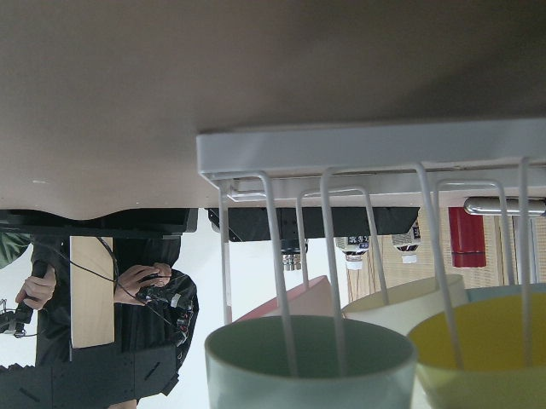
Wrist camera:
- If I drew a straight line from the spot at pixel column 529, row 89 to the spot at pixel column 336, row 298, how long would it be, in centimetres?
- approximately 9.2 centimetres
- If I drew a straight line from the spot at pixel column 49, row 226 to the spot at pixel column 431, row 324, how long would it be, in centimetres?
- approximately 42.1 centimetres
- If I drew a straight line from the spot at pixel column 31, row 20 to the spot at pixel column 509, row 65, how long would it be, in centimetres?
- approximately 10.5 centimetres
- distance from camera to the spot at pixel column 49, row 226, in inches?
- approximately 17.5 inches
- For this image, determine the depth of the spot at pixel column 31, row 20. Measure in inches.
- approximately 2.7 inches
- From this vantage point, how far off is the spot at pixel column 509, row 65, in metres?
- approximately 0.098 metres
